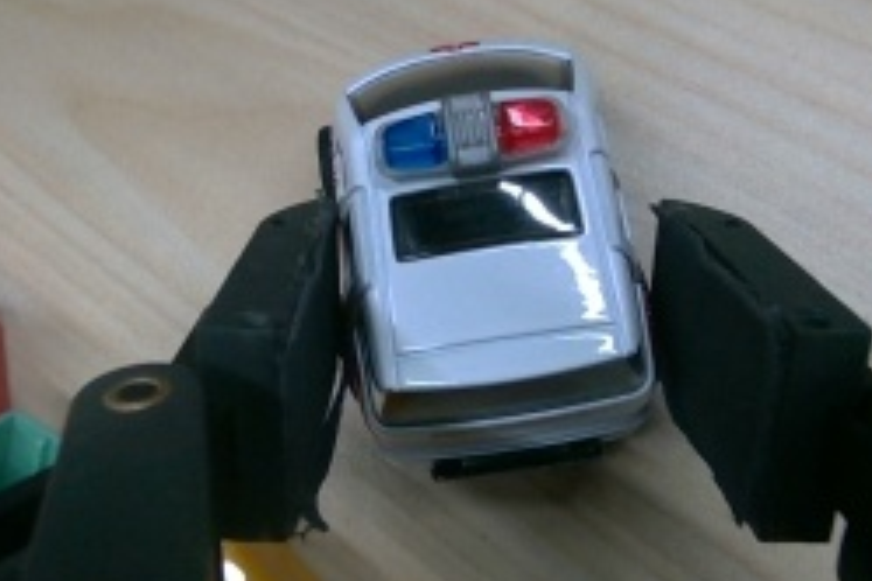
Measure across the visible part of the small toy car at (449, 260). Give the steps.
Actual span ~ 3.2 cm
Opposite edges: (347, 276), (628, 234)
Apparent span = sqrt((628 - 347)**2 + (276 - 234)**2) = 284 px
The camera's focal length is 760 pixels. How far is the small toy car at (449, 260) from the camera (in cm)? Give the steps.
Depth = focal length * actual span / apparent span = 760 * 3.2 / 284 = 8.6 cm
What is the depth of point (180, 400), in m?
0.065
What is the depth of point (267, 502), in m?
0.072
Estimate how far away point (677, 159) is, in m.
0.127
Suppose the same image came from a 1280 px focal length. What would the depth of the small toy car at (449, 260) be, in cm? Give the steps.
Depth = focal length * actual span / apparent span = 1280 * 3.2 / 284 = 14.4 cm
